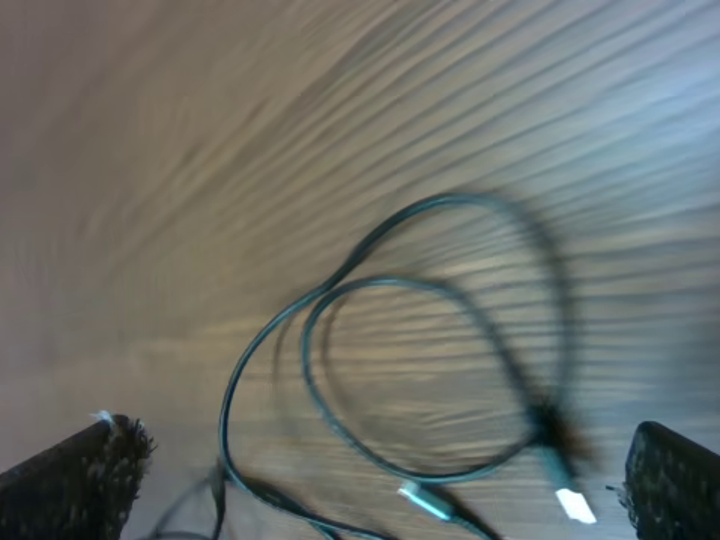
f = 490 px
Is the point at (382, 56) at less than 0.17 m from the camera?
No.

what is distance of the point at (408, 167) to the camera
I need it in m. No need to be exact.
Roughly 0.24 m.

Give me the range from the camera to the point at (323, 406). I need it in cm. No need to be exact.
Roughly 30 cm.

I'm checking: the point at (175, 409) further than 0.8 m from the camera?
No.

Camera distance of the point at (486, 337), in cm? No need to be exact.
Roughly 23 cm.

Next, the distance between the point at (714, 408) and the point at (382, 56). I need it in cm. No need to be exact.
Roughly 21 cm.

